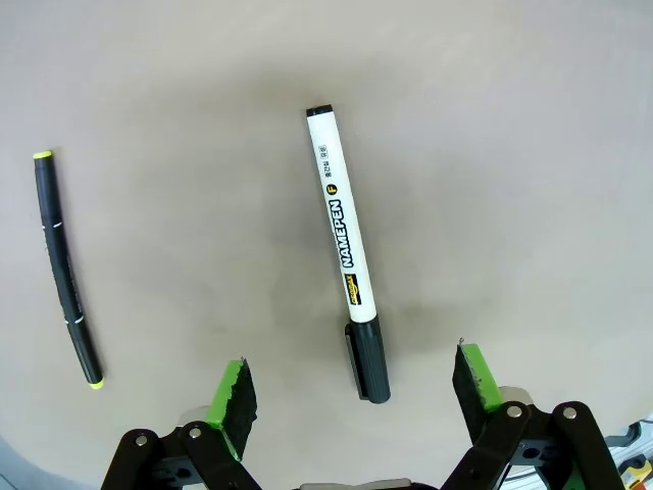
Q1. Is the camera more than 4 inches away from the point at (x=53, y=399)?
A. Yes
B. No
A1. A

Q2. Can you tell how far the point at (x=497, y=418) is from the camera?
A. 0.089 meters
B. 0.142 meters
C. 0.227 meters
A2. A

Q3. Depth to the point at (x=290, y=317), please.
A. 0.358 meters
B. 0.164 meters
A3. B

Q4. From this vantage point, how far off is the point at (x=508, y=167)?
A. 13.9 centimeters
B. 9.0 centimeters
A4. A

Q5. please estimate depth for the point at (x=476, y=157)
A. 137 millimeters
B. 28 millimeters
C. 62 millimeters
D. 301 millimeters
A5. A

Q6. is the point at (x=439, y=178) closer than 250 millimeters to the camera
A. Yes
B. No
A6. A

